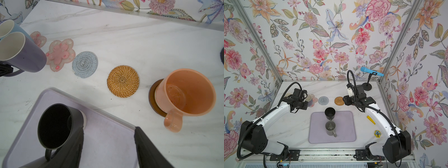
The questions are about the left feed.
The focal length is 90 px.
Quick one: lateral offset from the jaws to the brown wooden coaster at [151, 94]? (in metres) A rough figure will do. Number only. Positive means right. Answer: +0.13
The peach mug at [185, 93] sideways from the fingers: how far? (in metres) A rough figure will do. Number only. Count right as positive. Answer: +0.21
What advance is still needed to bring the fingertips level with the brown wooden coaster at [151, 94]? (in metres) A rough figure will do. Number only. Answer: 0.18
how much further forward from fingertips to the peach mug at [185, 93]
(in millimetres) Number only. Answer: 153
